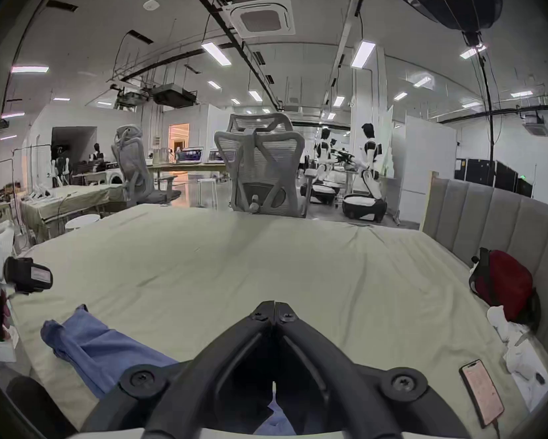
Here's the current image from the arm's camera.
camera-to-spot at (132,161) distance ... 1.34 m.
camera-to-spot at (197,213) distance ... 1.07 m.
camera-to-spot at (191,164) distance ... 2.03 m.
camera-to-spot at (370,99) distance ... 4.56 m.
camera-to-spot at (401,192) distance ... 2.55 m.
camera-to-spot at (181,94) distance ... 5.22 m.
